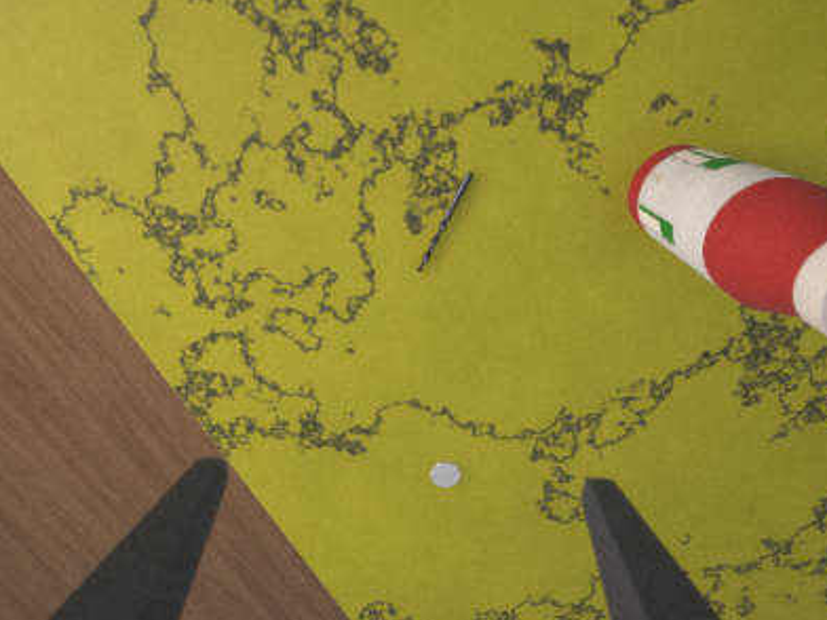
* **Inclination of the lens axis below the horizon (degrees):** 67
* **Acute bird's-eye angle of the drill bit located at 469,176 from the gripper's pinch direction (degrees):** 66
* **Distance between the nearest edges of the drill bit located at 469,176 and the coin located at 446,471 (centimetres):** 12.1
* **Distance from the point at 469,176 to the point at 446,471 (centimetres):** 17.5
